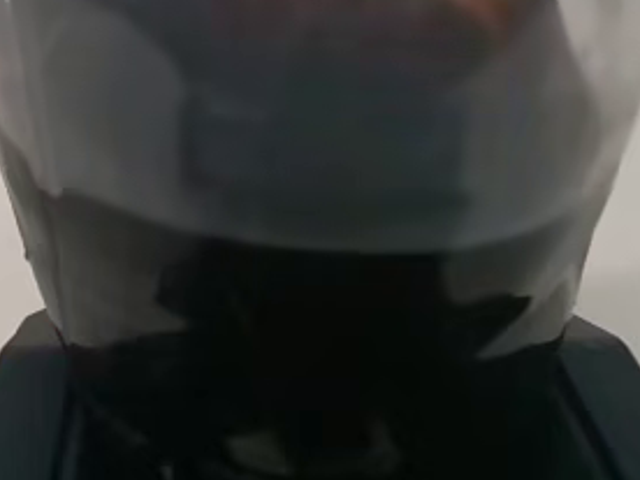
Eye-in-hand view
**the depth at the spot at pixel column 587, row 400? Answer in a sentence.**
The camera is 0.074 m from the spot at pixel column 587, row 400.

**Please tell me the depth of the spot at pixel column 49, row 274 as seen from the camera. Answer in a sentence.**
It's roughly 0.070 m from the lens.

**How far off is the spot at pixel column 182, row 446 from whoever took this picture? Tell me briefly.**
Close to 0.070 m.

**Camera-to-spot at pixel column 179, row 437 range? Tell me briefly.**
Looks like 0.070 m.

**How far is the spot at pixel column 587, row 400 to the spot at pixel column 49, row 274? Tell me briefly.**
~0.043 m

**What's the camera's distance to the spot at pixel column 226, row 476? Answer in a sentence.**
The camera is 0.071 m from the spot at pixel column 226, row 476.

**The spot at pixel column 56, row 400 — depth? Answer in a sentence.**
The spot at pixel column 56, row 400 sits about 0.072 m away.

